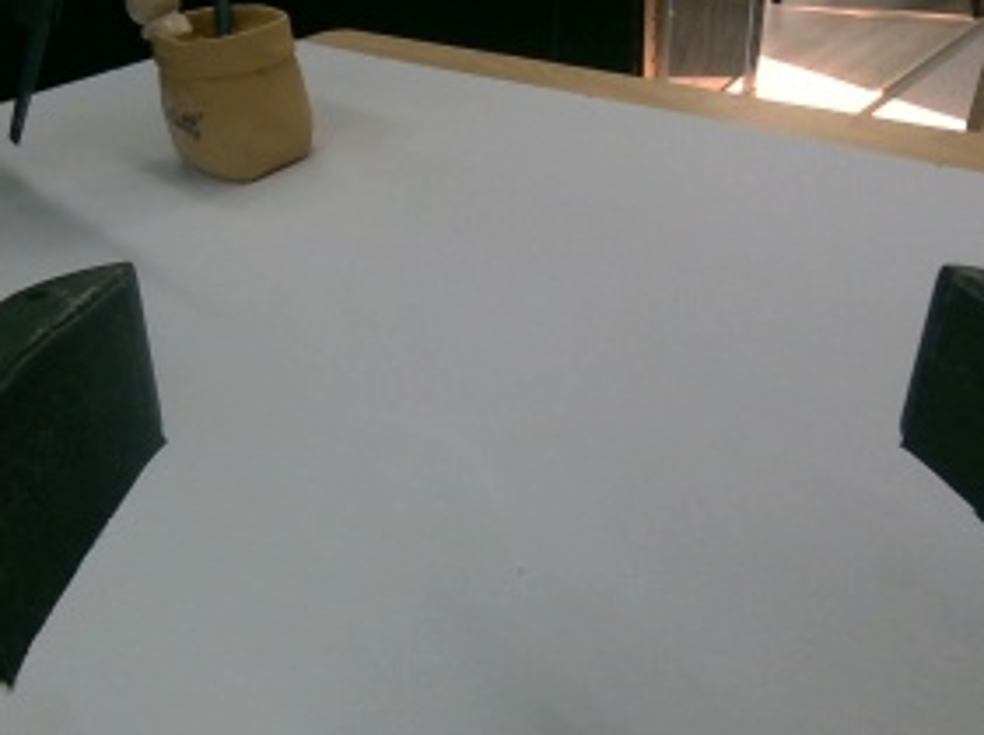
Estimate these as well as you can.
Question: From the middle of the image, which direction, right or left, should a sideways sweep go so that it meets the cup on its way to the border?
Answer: left

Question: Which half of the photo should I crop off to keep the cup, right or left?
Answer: right

